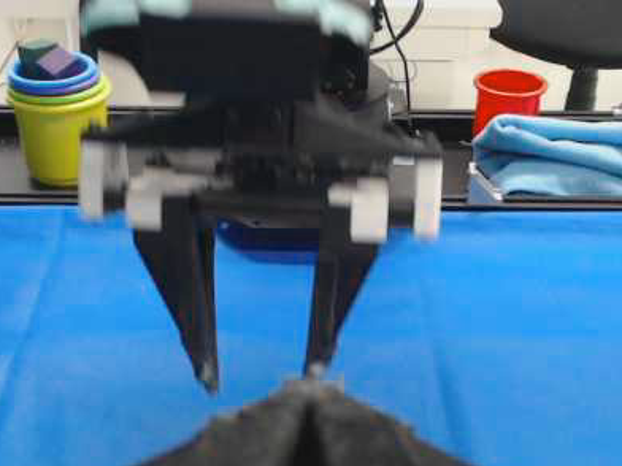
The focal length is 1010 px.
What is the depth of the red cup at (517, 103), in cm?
71.5
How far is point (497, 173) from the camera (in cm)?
68.2
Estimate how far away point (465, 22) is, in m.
1.07
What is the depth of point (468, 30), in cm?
111.7
